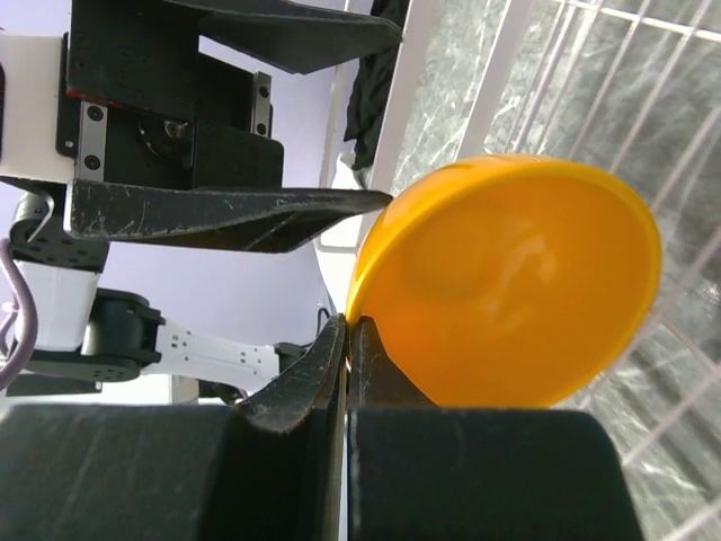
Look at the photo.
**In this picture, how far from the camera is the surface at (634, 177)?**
approx. 8.7 inches

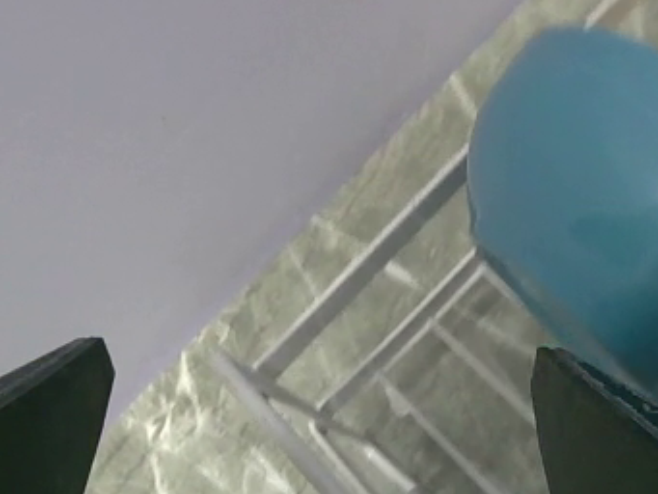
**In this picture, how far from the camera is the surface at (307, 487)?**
approx. 11.8 inches

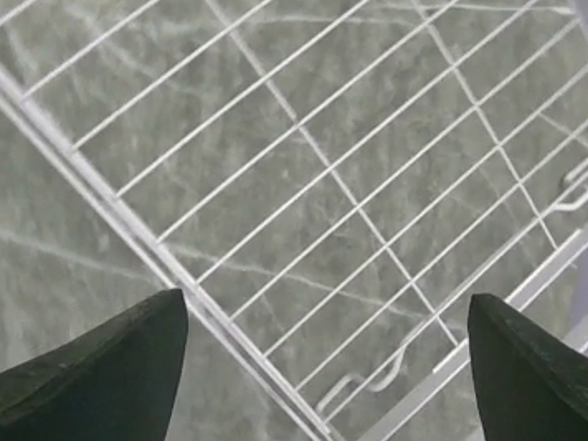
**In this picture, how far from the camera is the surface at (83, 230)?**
approx. 12.8 inches

